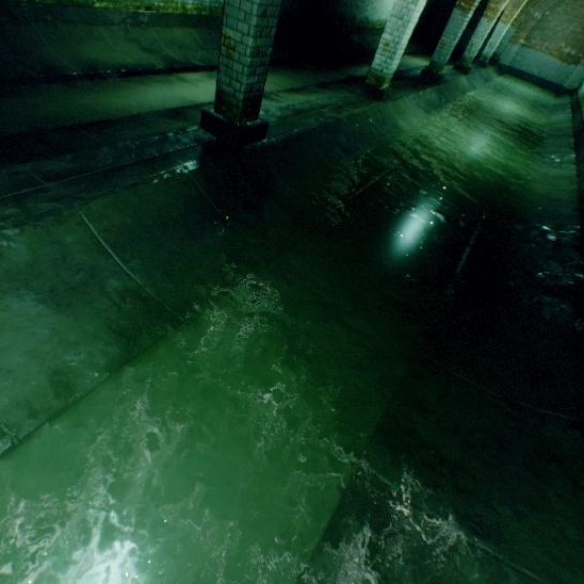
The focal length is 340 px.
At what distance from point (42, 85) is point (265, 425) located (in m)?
6.27

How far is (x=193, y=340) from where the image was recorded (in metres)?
2.75

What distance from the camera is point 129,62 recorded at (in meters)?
6.49

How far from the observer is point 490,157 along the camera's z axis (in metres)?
8.72

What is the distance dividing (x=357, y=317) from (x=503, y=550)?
197cm

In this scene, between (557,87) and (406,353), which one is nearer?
(406,353)

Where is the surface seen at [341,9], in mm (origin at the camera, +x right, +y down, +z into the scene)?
(1919, -11128, 13473)

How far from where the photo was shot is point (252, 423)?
2417 mm

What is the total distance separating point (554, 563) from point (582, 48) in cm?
2742

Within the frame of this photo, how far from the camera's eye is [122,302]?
2.63 metres

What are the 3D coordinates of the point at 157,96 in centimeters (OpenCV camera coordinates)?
(-245, -354, 604)

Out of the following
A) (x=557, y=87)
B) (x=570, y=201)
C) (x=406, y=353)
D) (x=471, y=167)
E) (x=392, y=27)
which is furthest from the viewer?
(x=557, y=87)

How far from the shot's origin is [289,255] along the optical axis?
12.7 ft

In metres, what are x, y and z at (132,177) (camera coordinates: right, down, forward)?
(-1.57, -1.13, 3.27)

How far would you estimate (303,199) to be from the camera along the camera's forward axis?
451 centimetres

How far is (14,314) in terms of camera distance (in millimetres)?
2233

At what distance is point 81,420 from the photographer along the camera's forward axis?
2.12 m

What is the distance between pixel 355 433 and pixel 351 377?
0.47 metres

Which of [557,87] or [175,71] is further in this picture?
[557,87]

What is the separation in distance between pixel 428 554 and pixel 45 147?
512 centimetres

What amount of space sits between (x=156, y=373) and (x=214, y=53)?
8.85 meters

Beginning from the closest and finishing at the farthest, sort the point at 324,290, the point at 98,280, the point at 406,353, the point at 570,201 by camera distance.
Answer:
1. the point at 98,280
2. the point at 406,353
3. the point at 324,290
4. the point at 570,201

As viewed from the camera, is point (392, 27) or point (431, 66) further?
point (431, 66)
